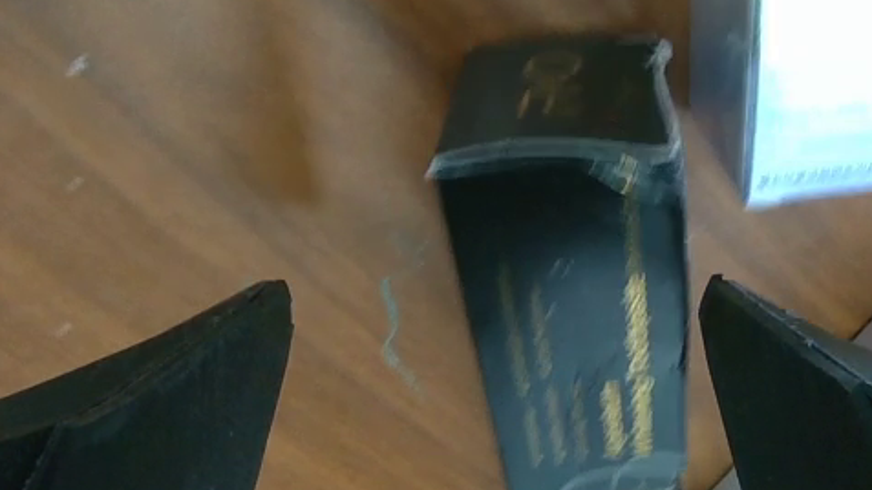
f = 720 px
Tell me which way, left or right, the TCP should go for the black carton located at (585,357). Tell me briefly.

Right, as far as I can tell.

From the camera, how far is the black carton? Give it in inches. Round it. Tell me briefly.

I'd estimate 5 inches.

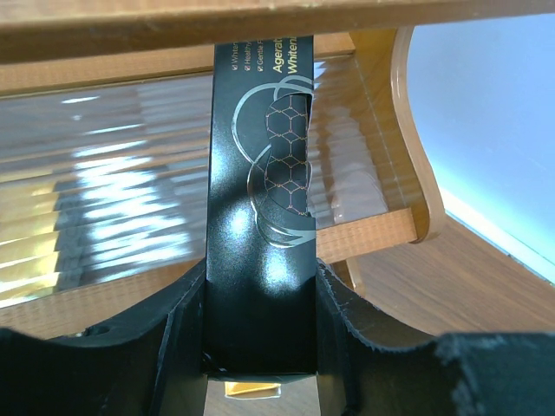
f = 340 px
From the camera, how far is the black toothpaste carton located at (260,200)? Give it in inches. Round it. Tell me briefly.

I'd estimate 5 inches.

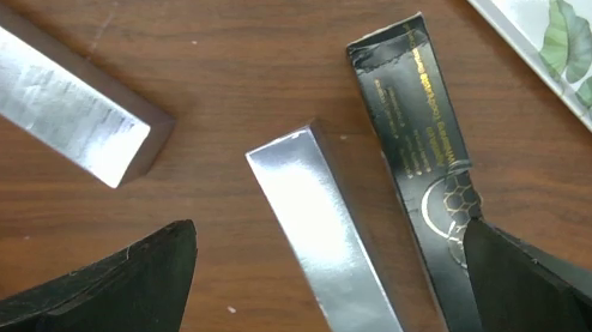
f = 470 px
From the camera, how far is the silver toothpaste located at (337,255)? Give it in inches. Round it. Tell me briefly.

I'd estimate 10 inches.

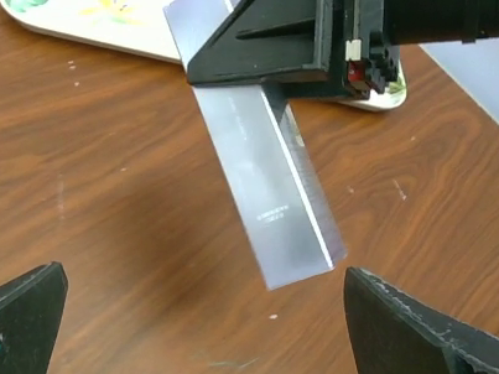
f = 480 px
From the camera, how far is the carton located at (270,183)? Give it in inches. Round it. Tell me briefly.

I'd estimate 10 inches.

